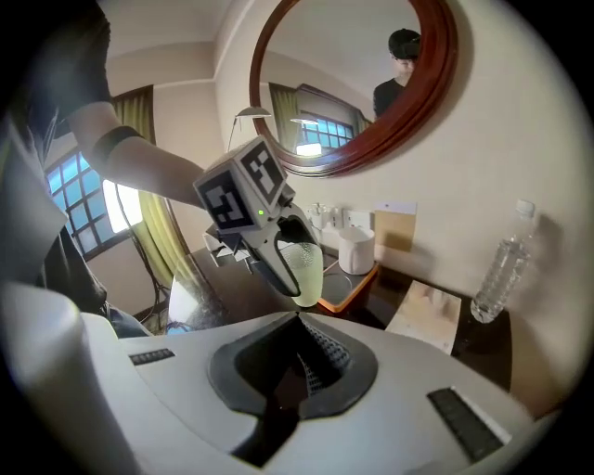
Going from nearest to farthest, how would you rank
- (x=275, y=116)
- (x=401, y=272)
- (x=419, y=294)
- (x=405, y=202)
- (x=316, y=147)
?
(x=419, y=294) → (x=405, y=202) → (x=401, y=272) → (x=316, y=147) → (x=275, y=116)

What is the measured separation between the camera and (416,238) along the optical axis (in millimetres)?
267

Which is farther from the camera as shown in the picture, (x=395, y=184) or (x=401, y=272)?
(x=401, y=272)

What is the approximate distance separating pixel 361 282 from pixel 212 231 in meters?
0.311

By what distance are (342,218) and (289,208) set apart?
255 mm

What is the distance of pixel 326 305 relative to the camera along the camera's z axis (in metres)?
0.264

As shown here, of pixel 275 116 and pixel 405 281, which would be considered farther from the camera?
pixel 275 116

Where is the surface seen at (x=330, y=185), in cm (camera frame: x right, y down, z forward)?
(9.7, -17.1, 40.5)

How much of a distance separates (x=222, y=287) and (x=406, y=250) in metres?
0.517

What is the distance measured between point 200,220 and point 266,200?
4.310 ft

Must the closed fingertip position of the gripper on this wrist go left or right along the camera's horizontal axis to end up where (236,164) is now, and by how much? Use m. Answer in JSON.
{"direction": "left", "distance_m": 0.042}

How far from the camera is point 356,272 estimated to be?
1.007ft

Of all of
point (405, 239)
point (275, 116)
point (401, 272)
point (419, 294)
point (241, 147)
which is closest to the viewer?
point (241, 147)

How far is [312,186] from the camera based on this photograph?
46.9cm

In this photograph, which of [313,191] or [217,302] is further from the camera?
[313,191]

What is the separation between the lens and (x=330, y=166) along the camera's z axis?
0.351 m

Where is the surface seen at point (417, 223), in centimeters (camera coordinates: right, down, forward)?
(26.1, -3.9, 25.5)

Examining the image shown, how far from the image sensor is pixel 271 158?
0.448 ft

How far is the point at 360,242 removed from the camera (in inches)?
10.73

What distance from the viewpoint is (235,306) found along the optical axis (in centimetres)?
30.8

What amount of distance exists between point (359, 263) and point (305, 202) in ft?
1.066

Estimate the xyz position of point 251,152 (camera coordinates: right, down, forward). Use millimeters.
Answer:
(-43, -80, 110)

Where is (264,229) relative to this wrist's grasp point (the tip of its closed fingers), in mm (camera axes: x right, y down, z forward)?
(-34, -66, 57)

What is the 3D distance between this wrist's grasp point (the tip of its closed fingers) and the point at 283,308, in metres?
0.206

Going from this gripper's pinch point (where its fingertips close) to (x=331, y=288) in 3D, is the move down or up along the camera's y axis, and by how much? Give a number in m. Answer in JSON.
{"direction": "down", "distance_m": 0.053}

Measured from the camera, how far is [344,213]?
0.401 metres

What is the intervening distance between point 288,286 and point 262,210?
0.337 feet
